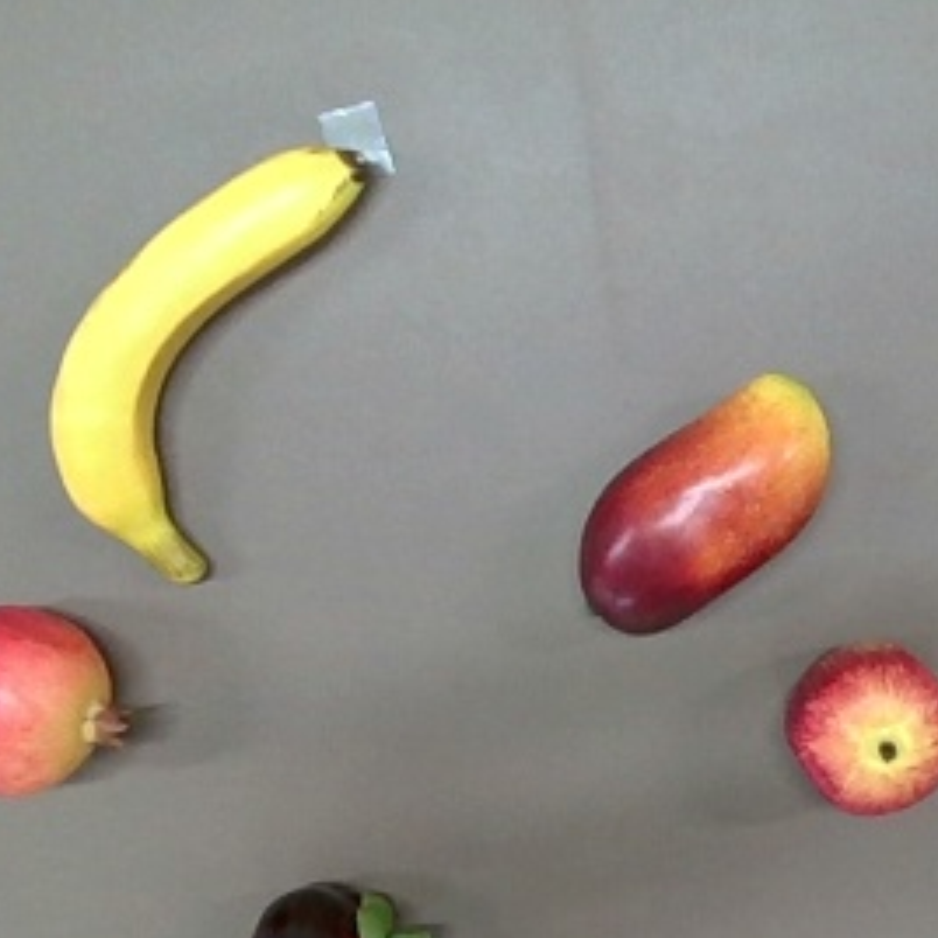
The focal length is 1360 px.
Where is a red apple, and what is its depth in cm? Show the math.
Pixel: (876, 726)
Edge pixels: (810, 666), (933, 790)
Size in the image = sqrt((933 - 810)**2 + (790 - 666)**2) = 175 px
Actual size ~ 7.0 cm
Distance from the camera = focal length * actual size / size in the image = 1360 * 7.0 / 175 = 54.4 cm
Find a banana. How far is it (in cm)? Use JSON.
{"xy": [278, 208], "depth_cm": 52.1}
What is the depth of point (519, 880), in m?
0.607
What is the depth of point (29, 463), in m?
0.570
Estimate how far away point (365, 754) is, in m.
0.596
